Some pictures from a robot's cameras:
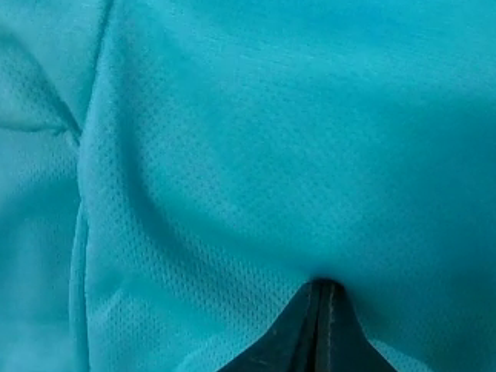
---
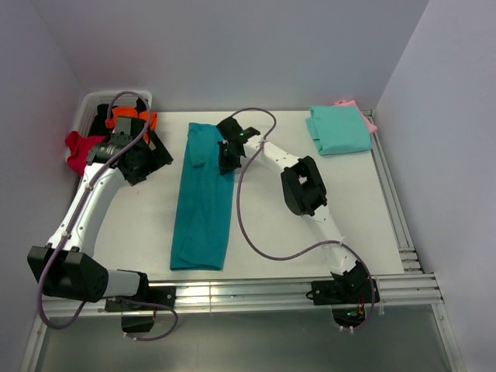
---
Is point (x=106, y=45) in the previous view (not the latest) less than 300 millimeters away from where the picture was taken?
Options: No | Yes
Yes
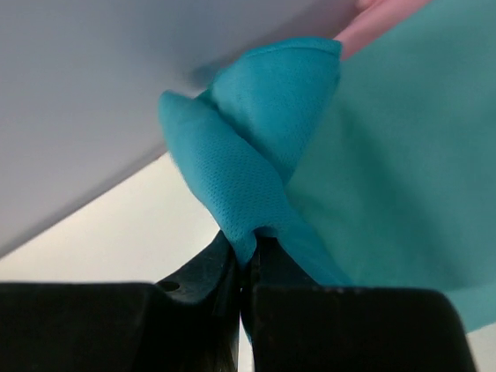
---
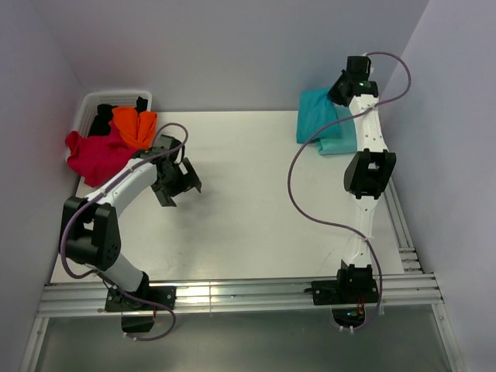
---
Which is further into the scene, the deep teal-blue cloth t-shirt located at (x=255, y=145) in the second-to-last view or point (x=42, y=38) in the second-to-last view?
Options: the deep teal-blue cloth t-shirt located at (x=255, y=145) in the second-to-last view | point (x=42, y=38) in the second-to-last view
point (x=42, y=38) in the second-to-last view
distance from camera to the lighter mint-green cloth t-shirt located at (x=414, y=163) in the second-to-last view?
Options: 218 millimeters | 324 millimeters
218 millimeters
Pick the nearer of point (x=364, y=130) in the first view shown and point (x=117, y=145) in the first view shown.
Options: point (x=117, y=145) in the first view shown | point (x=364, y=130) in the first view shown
point (x=364, y=130) in the first view shown
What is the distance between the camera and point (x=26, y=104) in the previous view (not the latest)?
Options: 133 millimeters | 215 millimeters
215 millimeters
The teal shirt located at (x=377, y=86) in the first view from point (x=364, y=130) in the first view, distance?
9 millimeters
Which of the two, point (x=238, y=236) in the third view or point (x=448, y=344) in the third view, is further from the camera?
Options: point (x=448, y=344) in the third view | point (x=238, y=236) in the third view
point (x=238, y=236) in the third view
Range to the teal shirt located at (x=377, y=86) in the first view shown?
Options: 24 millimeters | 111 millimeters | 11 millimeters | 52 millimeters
111 millimeters
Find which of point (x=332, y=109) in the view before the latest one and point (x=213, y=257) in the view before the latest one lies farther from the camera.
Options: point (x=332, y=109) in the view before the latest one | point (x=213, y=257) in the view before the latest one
point (x=332, y=109) in the view before the latest one
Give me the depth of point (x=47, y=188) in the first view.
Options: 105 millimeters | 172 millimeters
172 millimeters
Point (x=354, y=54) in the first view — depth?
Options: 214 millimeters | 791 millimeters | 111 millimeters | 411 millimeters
111 millimeters
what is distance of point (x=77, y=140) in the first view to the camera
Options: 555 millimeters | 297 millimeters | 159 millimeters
159 millimeters
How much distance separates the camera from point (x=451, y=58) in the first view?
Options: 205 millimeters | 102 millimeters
102 millimeters
